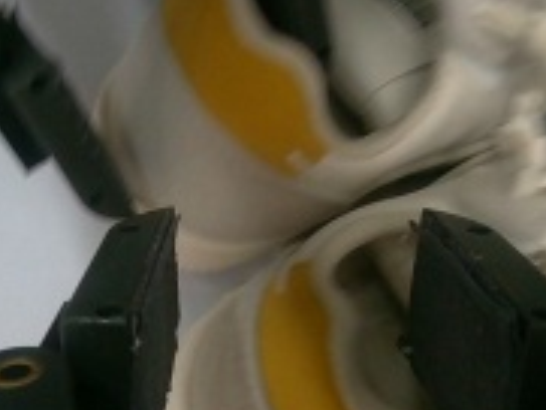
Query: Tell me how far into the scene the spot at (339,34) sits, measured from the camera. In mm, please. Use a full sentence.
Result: The spot at (339,34) appears at a camera distance of 156 mm.
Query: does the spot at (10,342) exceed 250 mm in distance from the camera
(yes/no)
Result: No
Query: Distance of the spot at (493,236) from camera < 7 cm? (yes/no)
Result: No
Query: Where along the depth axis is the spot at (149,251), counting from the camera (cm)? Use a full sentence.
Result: The camera is separated from the spot at (149,251) by 8.1 cm.
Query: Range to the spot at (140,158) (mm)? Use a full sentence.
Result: Measured from the camera, the spot at (140,158) is 137 mm away.
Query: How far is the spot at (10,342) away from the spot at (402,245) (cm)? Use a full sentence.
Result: A straight line from the spot at (10,342) to the spot at (402,245) would be 10.6 cm long.
